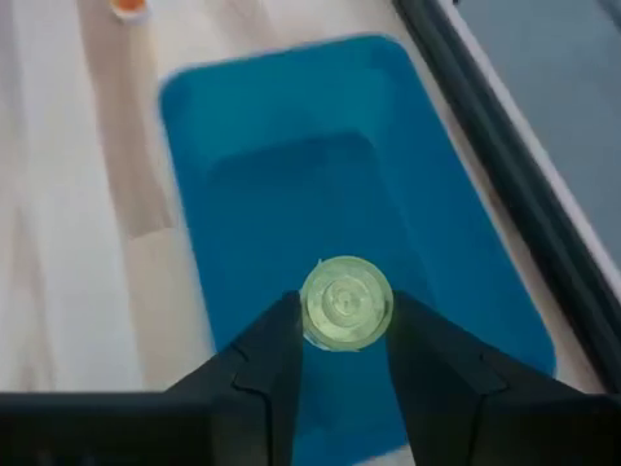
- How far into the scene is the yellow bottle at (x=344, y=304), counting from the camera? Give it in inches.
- The yellow bottle at (x=344, y=304) sits about 3.9 in away.
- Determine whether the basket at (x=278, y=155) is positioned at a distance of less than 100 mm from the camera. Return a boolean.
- false
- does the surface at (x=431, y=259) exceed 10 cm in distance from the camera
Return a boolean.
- true
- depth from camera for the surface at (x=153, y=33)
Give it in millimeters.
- About 301 mm.
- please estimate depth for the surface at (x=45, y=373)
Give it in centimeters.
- I'd estimate 20.9 cm.
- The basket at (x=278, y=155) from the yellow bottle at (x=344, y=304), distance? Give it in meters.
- Around 0.179 m, point to point.
